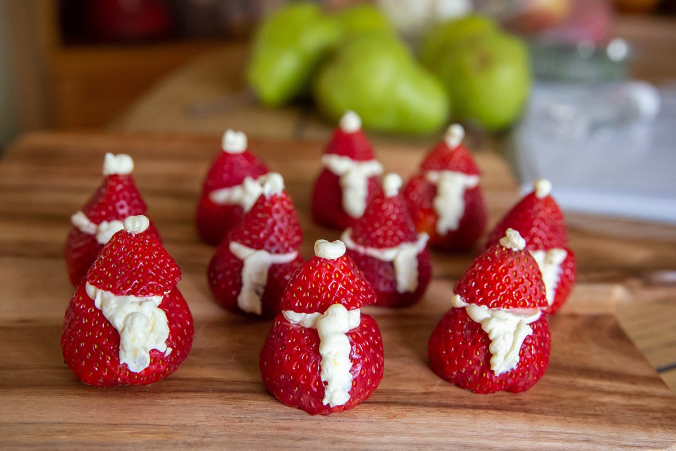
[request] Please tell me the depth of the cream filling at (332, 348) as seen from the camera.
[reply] 329 millimetres
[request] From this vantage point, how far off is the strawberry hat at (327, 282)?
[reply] 334 millimetres
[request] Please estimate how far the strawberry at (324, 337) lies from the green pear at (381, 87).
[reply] 266 millimetres
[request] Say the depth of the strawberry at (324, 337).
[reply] 329 millimetres
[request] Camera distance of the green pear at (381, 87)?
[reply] 570 millimetres
